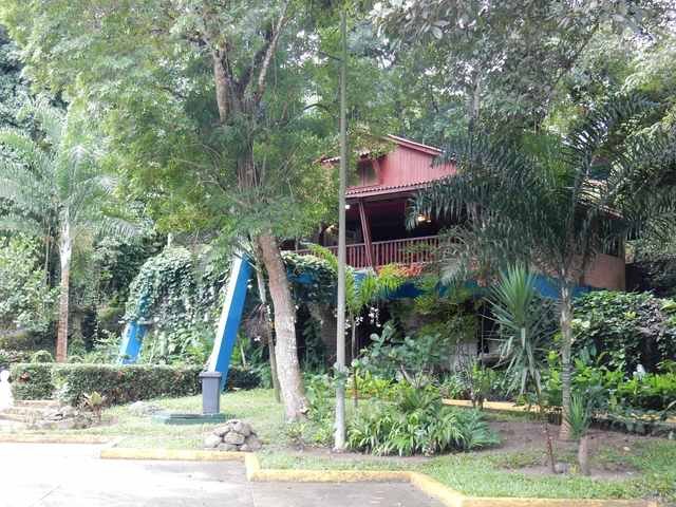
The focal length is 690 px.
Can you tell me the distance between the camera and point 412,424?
31.9 ft

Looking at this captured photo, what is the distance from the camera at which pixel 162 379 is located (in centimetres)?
1581

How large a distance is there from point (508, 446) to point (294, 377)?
3702mm

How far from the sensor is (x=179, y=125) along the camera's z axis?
1088cm

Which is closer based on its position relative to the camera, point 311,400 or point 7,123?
point 311,400

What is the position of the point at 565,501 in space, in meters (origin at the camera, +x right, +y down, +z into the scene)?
(2.20, 2.40, 6.72)

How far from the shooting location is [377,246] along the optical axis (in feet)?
62.2

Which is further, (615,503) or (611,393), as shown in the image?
(611,393)

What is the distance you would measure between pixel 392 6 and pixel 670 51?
7980 millimetres

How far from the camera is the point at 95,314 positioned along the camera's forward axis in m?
26.2

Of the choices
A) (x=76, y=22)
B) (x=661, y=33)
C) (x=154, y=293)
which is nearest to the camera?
(x=76, y=22)

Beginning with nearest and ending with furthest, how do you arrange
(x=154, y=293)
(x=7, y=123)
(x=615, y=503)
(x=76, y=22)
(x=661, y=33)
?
1. (x=615, y=503)
2. (x=76, y=22)
3. (x=661, y=33)
4. (x=154, y=293)
5. (x=7, y=123)

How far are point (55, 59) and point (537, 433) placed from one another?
9.09 metres

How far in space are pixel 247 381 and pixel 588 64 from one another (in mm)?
11381

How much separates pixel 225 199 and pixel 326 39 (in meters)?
3.31

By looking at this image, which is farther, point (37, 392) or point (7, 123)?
point (7, 123)

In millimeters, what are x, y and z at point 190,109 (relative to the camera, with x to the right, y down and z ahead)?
(-2473, -2419, 11641)

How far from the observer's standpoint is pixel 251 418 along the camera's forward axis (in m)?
12.5

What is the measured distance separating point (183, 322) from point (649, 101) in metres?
13.8

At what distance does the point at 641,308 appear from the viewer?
43.1 ft

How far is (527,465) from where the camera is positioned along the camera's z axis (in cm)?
845

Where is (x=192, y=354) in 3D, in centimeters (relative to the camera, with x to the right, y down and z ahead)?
(-376, 261, 1795)

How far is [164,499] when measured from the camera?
721cm
